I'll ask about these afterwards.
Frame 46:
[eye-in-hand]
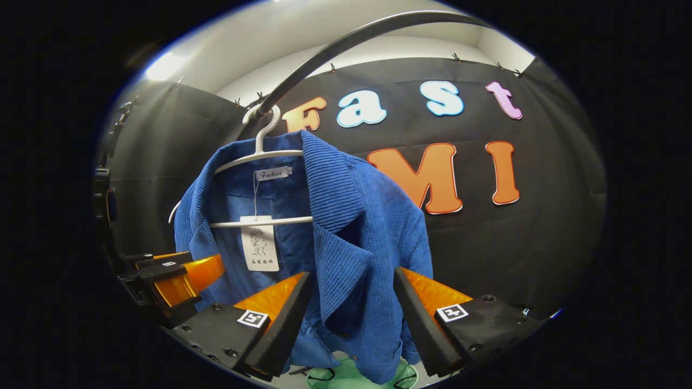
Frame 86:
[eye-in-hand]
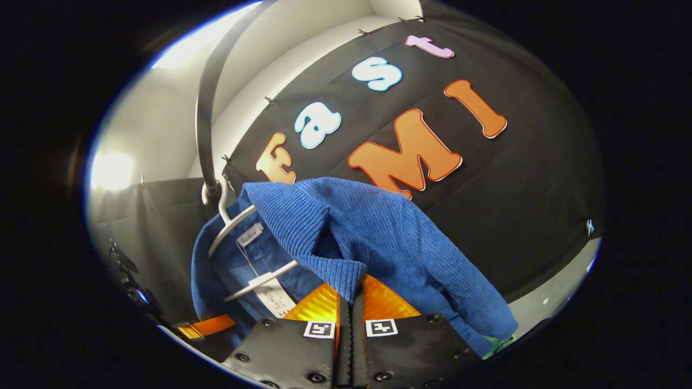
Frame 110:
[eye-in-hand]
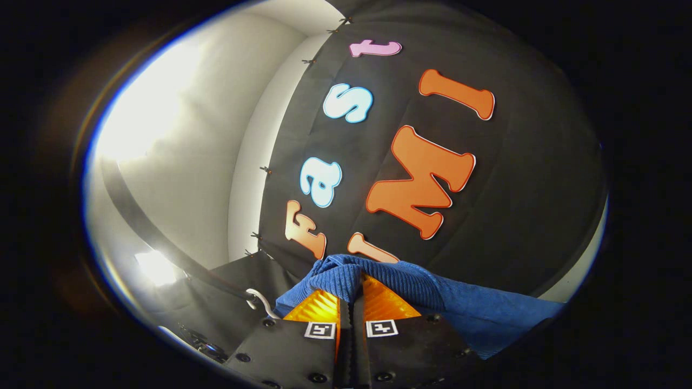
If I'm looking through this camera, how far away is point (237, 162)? approx. 1226 mm
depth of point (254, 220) approx. 1179 mm
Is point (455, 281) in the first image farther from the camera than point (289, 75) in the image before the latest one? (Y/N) N
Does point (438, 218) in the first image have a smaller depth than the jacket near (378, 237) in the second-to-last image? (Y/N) N
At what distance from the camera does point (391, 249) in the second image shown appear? approx. 155 mm
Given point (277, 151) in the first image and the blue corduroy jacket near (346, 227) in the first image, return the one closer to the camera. the blue corduroy jacket near (346, 227) in the first image
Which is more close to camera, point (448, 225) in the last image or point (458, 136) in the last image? point (458, 136) in the last image
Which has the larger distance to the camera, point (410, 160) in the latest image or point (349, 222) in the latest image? point (349, 222) in the latest image
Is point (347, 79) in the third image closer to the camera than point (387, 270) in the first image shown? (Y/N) N
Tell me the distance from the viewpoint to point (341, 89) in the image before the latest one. approx. 656 mm
